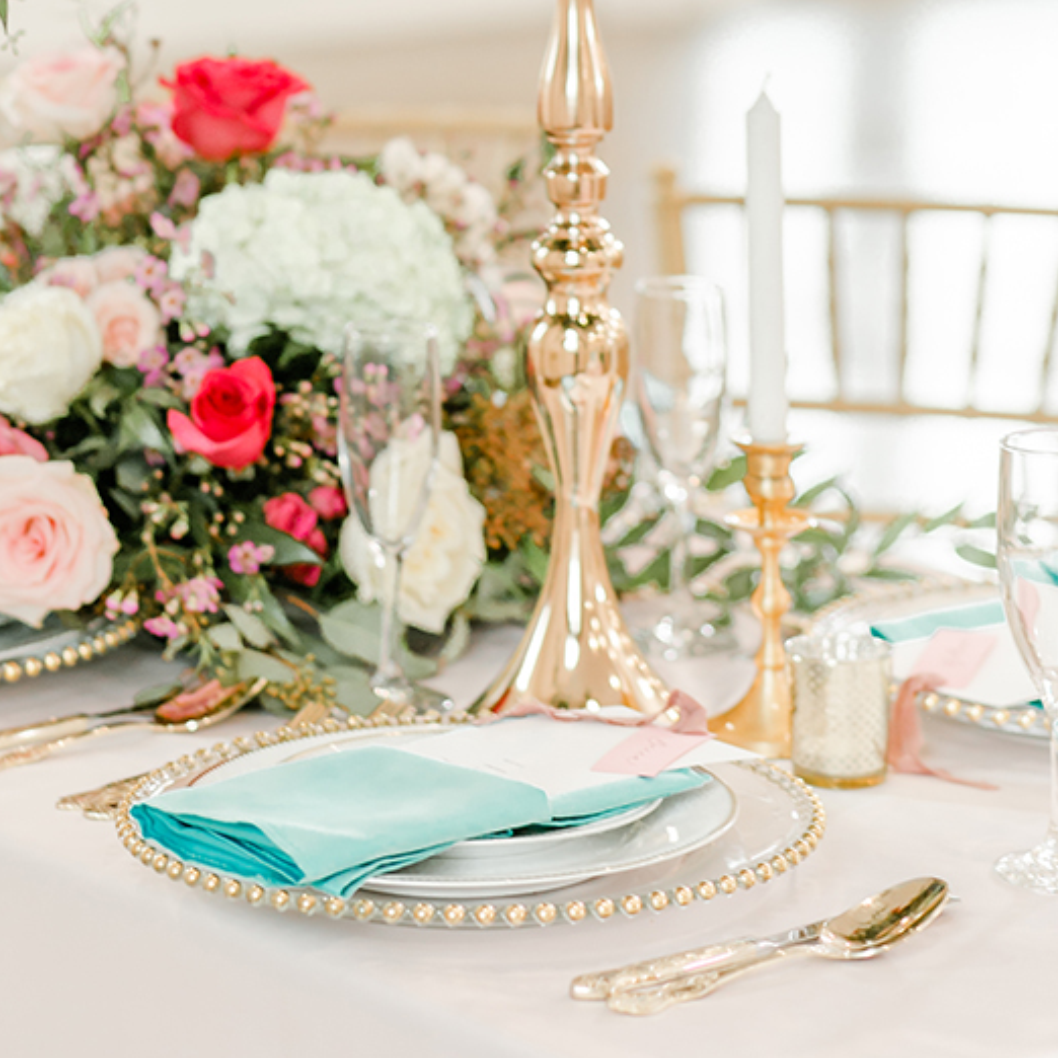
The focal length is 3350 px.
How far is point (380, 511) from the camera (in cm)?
185.9
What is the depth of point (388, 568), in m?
1.879
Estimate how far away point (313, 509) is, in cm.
197.1
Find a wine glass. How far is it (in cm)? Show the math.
Position in the image: (679, 428)
Edge pixels: (679, 278), (684, 655)
Size in the image = sqrt((684 - 679)^2 + (655 - 278)^2) = 377 px
Physical size ≈ 22.5 cm
Depth = focal length * physical size / size in the image = 3350 * 22.5 / 377 = 199.9 cm
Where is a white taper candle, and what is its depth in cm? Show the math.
Position in the image: (763, 272)
Edge pixels: (763, 94), (767, 442)
Size in the image = sqrt((767 - 763)^2 + (442 - 94)^2) = 348 px
Physical size ≈ 19.3 cm
Depth = focal length * physical size / size in the image = 3350 * 19.3 / 348 = 185.8 cm
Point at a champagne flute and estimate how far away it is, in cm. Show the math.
Position in the image: (390, 465)
Edge pixels: (390, 331), (394, 700)
Size in the image = sqrt((394 - 390)^2 + (700 - 331)^2) = 369 px
Physical size ≈ 20.5 cm
Depth = focal length * physical size / size in the image = 3350 * 20.5 / 369 = 186.1 cm
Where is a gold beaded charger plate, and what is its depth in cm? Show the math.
Position in the image: (582, 896)
Edge pixels: (120, 836), (807, 854)
Size in the image = sqrt((807 - 120)^2 + (854 - 836)^2) = 687 px
Physical size ≈ 33.2 cm
Depth = focal length * physical size / size in the image = 3350 * 33.2 / 687 = 161.9 cm
